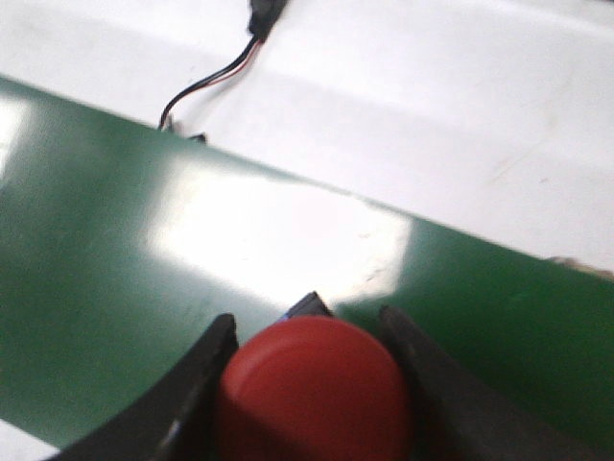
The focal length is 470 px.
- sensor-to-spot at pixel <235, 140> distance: 30 cm
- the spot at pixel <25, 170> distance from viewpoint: 24 cm
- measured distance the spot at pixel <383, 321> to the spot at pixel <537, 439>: 5 cm
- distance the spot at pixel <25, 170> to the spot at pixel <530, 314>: 24 cm
